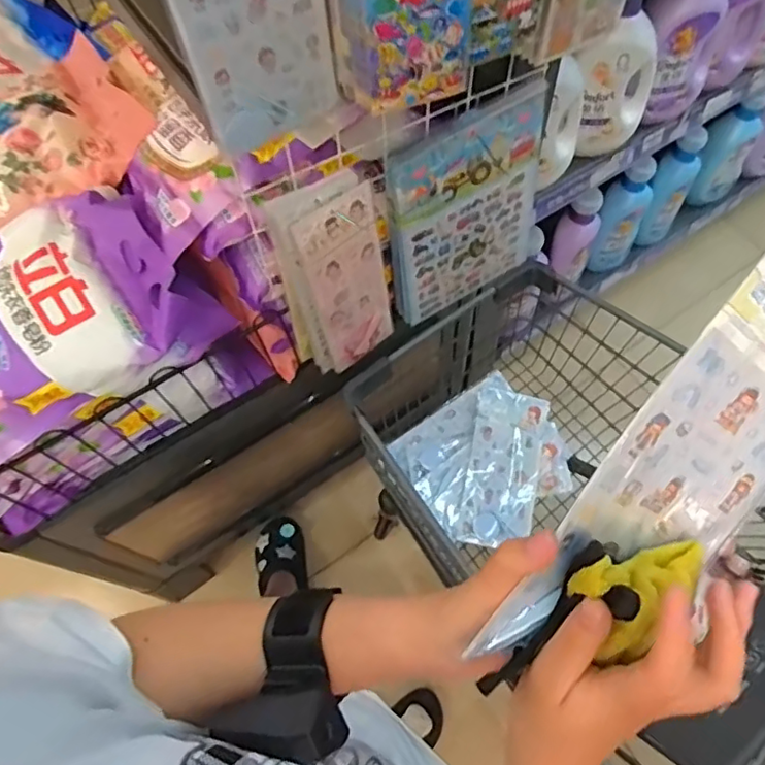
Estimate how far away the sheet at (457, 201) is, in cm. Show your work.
Edge pixels: (541, 77), (408, 323)
Real size ≈ 38.8 cm
Size in the image = sqrt((541 - 408)^2 + (323 - 77)^2) = 280 px
Focal length ≈ 610 px
Distance from the camera = focal length * real size / size in the image = 610 * 38.8 / 280 = 84.5 cm
